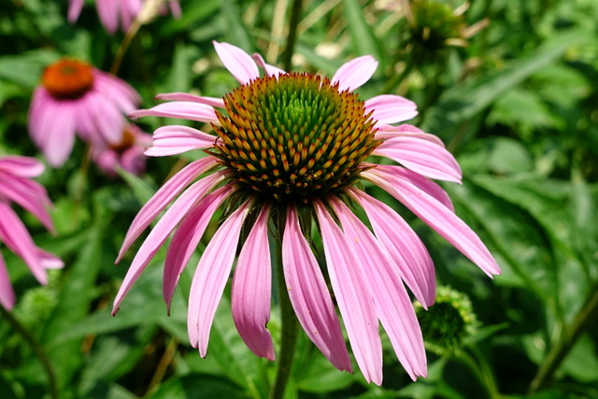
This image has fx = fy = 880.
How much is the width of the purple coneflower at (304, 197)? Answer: 3.4 inches.
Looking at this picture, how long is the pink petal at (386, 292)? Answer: 1.8 inches.
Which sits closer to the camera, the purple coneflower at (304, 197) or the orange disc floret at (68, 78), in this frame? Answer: The purple coneflower.
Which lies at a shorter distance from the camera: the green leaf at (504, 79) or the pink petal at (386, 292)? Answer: The pink petal.
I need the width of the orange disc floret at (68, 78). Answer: 1.0 inches.
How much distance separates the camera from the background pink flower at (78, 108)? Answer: 17.1 inches.
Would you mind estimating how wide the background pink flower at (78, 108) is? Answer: 2.1 inches.
